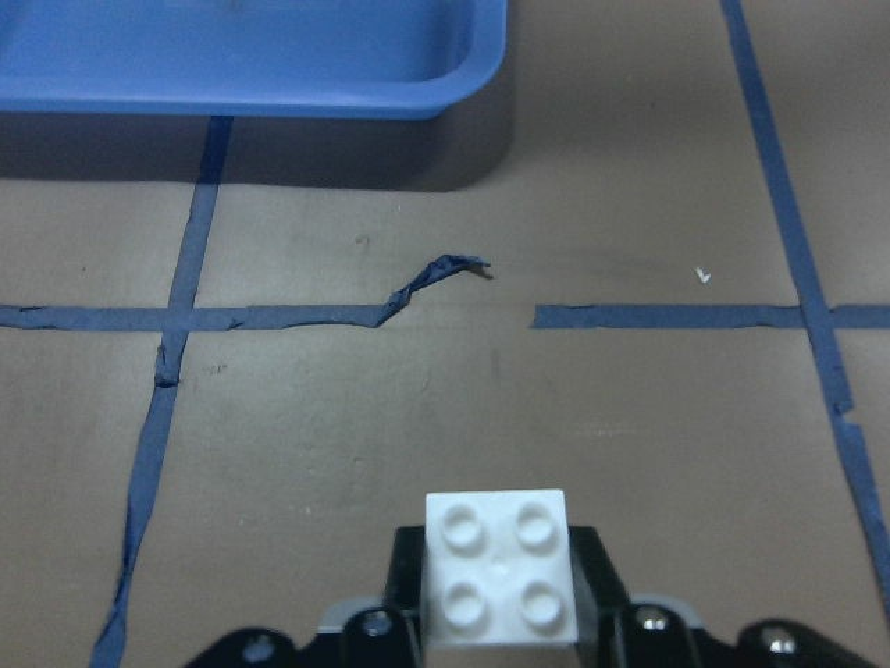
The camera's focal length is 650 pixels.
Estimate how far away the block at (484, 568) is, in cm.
14.3
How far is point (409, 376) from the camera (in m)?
0.254
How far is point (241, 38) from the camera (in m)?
0.333
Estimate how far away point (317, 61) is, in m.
0.326
